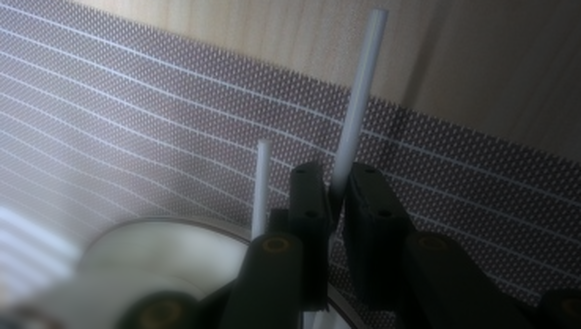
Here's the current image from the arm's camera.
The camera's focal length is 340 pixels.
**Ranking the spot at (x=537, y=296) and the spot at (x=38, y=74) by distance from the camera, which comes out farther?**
The spot at (x=38, y=74) is farther.

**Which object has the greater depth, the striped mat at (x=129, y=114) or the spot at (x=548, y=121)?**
the striped mat at (x=129, y=114)

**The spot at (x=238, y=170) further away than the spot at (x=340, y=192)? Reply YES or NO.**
YES.

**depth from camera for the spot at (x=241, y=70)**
The spot at (x=241, y=70) sits about 14.2cm away.

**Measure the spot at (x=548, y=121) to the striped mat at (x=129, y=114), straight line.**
approx 17.7cm

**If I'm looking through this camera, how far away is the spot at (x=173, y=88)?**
Approximately 15.8cm.

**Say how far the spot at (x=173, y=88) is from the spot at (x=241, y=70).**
Somewhere around 3.7cm.

